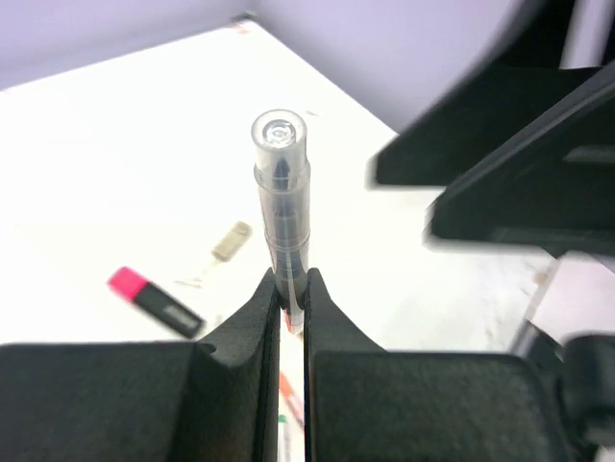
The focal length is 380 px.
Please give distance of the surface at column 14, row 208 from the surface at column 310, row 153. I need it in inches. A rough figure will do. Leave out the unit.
15
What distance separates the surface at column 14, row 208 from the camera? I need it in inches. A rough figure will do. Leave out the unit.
16
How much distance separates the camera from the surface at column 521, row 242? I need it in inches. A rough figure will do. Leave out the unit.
3
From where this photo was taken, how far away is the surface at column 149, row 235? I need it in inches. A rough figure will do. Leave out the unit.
17
